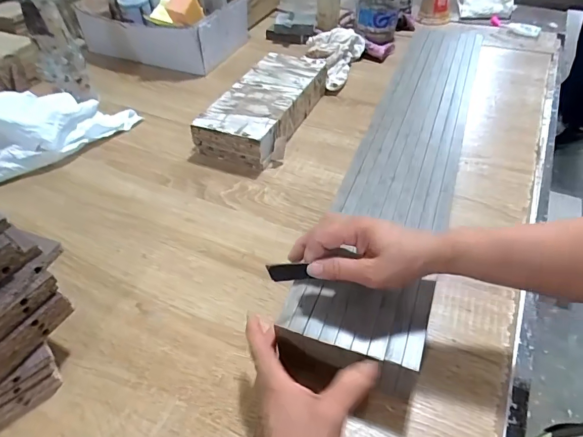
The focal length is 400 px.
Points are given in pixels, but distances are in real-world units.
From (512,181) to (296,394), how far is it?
48.2 cm

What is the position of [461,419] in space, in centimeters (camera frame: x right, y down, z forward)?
(16.1, 19.0, 38.0)

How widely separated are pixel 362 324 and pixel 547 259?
16.8 centimetres

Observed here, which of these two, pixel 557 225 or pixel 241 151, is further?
pixel 241 151

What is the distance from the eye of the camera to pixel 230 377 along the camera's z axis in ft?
1.381

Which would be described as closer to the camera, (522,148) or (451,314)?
(451,314)

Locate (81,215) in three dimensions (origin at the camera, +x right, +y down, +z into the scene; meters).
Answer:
(-0.321, -0.005, 0.613)

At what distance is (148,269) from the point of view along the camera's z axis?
1.740ft

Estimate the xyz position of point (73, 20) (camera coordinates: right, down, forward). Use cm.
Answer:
(-57.1, -52.0, 105.3)

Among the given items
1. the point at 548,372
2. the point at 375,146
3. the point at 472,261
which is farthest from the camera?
the point at 548,372

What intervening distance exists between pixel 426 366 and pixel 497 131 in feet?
1.605

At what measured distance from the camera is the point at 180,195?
0.638 meters

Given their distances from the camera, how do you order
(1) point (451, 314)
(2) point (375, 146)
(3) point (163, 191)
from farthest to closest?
1. (3) point (163, 191)
2. (2) point (375, 146)
3. (1) point (451, 314)

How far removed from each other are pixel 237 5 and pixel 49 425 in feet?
3.061

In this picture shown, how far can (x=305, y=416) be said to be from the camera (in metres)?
0.310

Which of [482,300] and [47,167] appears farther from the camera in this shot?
[47,167]

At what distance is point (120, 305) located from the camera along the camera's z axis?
0.496 meters

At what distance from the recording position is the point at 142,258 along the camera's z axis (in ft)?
1.783

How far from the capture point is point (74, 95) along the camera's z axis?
2.656 feet

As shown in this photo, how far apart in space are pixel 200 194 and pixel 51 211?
0.229 meters

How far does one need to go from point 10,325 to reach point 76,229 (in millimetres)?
242

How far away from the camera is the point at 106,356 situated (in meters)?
0.449

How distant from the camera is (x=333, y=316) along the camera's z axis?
39.3cm
